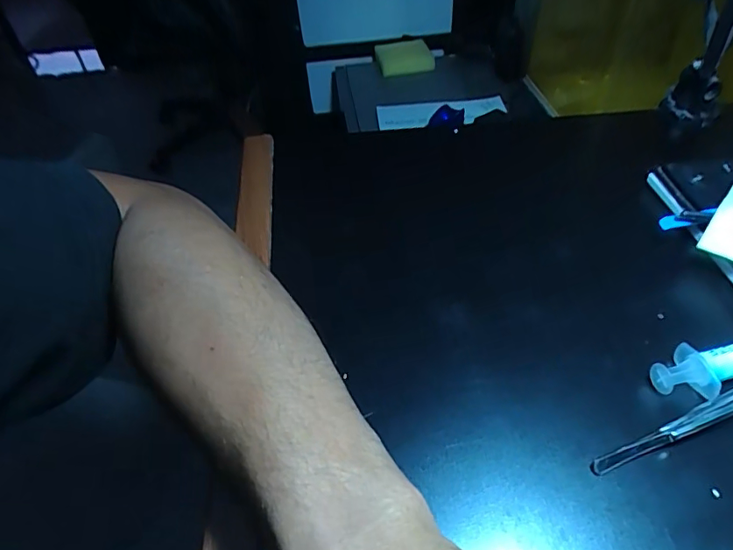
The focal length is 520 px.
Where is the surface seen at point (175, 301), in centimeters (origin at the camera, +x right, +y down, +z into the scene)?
(-8.5, 1.2, 24.4)

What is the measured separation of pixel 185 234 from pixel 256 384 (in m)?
0.097

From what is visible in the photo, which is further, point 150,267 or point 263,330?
point 150,267

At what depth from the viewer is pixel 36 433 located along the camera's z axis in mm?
968

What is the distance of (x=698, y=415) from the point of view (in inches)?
9.76

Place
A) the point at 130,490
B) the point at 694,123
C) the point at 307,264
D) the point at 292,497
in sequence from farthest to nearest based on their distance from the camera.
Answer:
the point at 130,490
the point at 307,264
the point at 694,123
the point at 292,497

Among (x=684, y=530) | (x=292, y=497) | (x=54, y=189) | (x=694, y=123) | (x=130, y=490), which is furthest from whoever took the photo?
(x=130, y=490)

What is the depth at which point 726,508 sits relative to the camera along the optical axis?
224mm

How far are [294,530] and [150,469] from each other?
95.6 centimetres

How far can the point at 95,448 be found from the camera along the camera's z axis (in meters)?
0.993

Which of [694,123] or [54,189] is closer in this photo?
[54,189]

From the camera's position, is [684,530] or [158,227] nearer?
[684,530]

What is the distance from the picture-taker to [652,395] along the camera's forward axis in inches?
10.66

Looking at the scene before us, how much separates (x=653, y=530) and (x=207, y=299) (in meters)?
0.223

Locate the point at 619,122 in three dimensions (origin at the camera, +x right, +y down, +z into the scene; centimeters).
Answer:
(24.4, -14.7, 48.4)

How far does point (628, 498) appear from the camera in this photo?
231 millimetres

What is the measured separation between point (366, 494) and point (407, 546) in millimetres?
22

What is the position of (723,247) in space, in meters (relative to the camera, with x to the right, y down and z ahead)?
(0.218, -0.017, 0.301)

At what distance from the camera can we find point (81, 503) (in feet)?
3.185

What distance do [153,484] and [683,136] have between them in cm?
102.1

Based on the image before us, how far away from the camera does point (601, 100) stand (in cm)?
59.8

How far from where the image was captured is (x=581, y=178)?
0.553 metres

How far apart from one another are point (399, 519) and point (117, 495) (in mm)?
988
